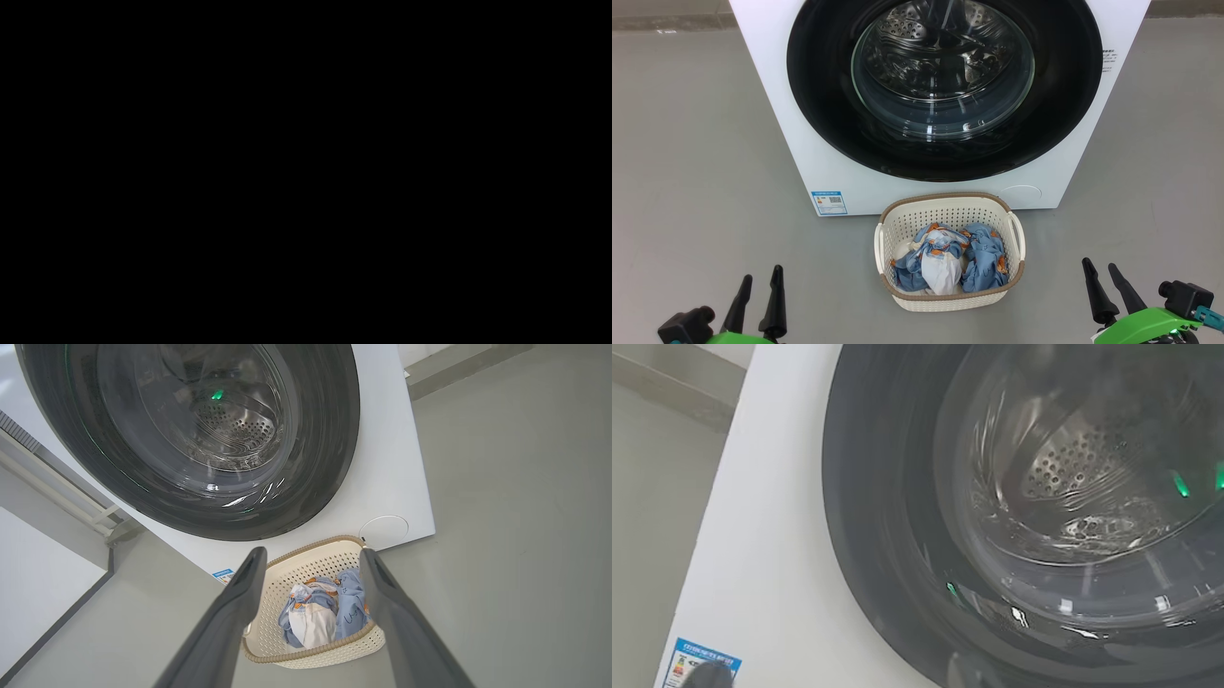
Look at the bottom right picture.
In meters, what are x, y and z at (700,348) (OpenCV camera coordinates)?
(-0.461, -0.356, 1.169)

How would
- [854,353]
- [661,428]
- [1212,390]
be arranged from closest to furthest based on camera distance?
[854,353], [1212,390], [661,428]

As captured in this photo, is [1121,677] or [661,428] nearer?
[1121,677]

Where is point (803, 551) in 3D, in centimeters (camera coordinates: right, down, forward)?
(-9.7, 2.9, 46.1)

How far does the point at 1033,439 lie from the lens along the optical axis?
0.48 meters

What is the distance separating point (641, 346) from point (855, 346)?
0.93 m

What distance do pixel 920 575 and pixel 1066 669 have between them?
165 millimetres

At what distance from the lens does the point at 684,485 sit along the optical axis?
928 mm

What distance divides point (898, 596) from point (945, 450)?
4.91 inches

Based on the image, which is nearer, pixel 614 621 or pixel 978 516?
pixel 978 516

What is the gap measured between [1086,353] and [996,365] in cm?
7.4

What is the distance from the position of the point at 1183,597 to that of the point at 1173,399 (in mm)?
180

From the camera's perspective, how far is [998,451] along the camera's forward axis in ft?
1.56

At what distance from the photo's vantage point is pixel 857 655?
0.53m

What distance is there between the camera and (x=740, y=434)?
0.41 meters

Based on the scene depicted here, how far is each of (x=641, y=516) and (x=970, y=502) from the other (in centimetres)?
58.8

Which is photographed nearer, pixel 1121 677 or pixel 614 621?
pixel 1121 677

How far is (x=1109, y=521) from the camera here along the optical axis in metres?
0.53

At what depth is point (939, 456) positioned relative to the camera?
43.4cm

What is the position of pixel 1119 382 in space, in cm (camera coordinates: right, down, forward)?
(15.4, -10.2, 46.2)

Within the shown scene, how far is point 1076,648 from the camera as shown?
50.8 cm

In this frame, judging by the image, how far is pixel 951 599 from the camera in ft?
1.55

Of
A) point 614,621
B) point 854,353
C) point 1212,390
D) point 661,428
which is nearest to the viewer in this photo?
point 854,353
